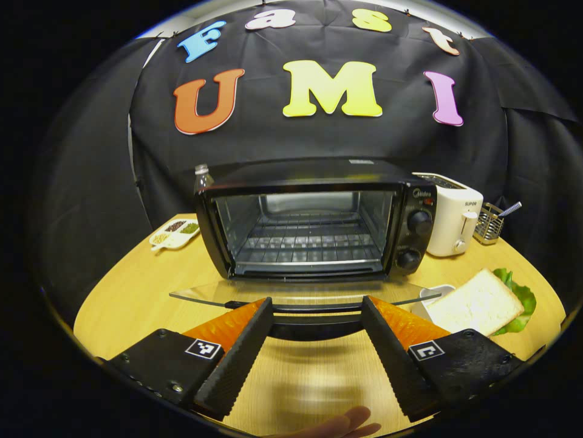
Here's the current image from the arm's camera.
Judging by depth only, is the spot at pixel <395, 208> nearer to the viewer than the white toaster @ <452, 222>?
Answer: Yes
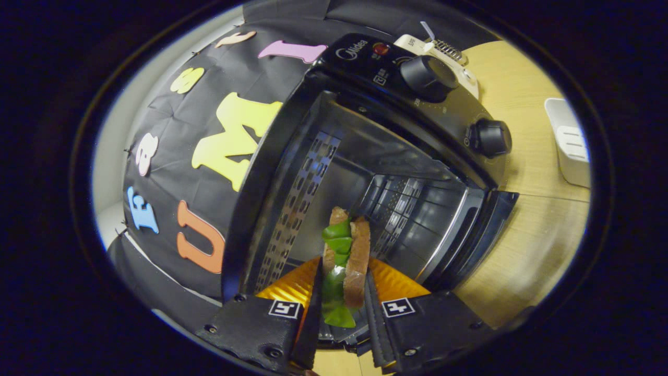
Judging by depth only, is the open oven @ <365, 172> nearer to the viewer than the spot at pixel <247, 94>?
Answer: Yes
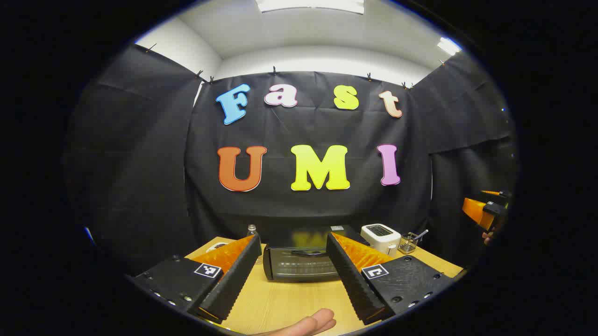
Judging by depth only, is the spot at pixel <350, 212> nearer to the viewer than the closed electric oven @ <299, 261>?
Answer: No
